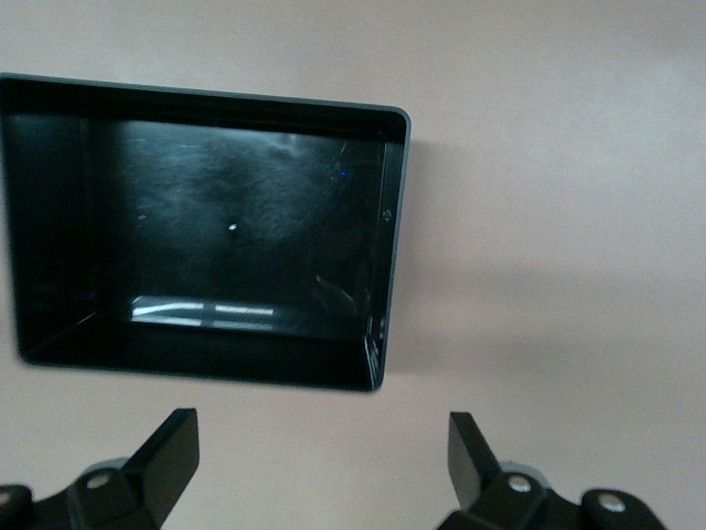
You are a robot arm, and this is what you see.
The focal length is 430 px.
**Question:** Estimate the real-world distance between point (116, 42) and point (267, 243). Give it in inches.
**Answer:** About 9.6 in

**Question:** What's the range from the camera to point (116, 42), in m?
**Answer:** About 0.413 m

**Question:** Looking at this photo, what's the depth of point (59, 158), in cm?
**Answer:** About 40.5 cm

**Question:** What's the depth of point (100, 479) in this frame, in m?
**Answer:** About 0.107 m

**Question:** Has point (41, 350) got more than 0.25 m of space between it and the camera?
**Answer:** Yes

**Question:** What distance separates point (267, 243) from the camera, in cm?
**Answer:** About 45.5 cm

